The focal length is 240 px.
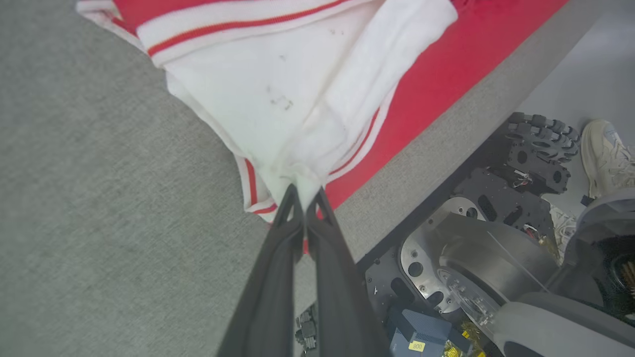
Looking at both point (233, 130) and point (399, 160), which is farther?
point (399, 160)

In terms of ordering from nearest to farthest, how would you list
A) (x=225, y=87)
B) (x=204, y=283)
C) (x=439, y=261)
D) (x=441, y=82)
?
(x=225, y=87), (x=204, y=283), (x=441, y=82), (x=439, y=261)

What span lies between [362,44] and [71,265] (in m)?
0.214

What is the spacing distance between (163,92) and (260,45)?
64mm

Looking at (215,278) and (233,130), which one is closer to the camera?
(233,130)

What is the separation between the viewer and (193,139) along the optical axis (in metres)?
0.147

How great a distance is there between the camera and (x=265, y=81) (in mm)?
132

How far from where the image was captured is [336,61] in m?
0.142

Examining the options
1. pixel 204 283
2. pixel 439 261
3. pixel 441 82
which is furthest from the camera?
pixel 439 261

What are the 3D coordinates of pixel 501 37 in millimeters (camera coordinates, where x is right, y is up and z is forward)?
(152, 111, 194)

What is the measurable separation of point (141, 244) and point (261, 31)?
143 mm

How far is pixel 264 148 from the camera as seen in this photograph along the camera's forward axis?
0.133 meters

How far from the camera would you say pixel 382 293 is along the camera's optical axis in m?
0.408

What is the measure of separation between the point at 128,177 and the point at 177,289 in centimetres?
7.6

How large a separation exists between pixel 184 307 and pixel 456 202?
40.7 centimetres

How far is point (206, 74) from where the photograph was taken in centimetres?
12.8

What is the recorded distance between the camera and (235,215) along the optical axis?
0.515 ft

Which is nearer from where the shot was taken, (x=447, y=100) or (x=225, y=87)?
(x=225, y=87)

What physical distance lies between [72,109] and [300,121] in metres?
0.132

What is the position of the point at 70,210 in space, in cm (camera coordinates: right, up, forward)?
(-14.4, -2.3, 13.5)

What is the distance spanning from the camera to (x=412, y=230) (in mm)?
403

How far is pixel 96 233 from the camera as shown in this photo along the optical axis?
0.139 m

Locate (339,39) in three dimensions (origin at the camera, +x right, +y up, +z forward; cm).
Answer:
(1.3, 7.8, 14.2)
